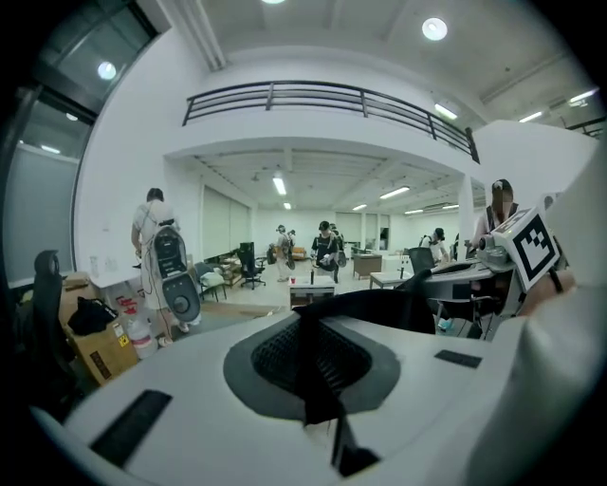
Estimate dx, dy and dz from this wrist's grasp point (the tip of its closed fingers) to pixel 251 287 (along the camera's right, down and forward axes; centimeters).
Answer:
(-137.4, 111.6, 328.6)

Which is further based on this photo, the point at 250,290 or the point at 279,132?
the point at 250,290

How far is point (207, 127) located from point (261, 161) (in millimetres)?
1250

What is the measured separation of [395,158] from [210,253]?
4428 millimetres

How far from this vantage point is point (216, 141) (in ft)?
4.977

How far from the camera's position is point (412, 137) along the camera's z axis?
1.653 meters

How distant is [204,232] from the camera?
290.7cm

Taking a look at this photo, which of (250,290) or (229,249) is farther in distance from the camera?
(229,249)

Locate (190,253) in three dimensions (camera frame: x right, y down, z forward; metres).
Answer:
(-2.211, 0.254, 2.306)

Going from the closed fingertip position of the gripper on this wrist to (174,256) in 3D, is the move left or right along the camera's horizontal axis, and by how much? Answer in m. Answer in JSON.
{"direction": "left", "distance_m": 1.167}

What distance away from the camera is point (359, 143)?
1676 millimetres

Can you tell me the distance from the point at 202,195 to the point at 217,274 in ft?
5.575

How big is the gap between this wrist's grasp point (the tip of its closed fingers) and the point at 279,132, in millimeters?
2071

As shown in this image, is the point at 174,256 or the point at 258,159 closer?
the point at 174,256

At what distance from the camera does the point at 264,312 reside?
80.21 inches

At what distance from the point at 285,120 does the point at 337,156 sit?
1.211 meters

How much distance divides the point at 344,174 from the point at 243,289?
3.616m

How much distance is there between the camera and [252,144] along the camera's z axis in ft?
5.623

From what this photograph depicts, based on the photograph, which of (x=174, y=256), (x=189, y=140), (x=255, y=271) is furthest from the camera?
(x=255, y=271)

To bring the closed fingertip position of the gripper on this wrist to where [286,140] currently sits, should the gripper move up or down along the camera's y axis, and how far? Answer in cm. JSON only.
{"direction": "up", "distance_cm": 137.4}

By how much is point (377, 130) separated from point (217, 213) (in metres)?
3.942

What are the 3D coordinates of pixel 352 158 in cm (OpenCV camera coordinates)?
(87.4, -157.1, 245.1)

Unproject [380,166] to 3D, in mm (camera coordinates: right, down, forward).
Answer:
(1514, -1508, 2552)

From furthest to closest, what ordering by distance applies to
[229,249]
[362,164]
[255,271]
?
[229,249] → [255,271] → [362,164]

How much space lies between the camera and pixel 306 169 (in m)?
3.040

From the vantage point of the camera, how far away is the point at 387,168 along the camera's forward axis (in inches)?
93.84

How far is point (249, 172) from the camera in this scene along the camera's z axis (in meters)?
3.095
